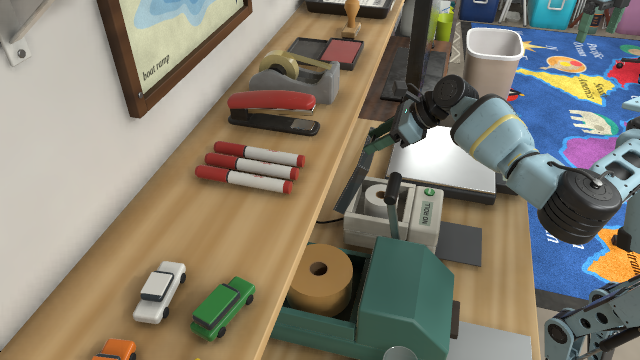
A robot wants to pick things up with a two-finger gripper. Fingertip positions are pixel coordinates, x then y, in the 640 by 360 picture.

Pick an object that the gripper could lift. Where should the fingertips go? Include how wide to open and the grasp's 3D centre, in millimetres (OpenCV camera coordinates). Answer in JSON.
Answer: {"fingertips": [[125, 294], [198, 295]], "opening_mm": 76, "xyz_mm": [-166, 121, 509]}

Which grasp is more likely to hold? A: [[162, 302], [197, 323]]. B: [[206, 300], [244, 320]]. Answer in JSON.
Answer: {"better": "B", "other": "finger_hits_object"}

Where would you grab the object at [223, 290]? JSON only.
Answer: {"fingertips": [[189, 340], [256, 284]]}

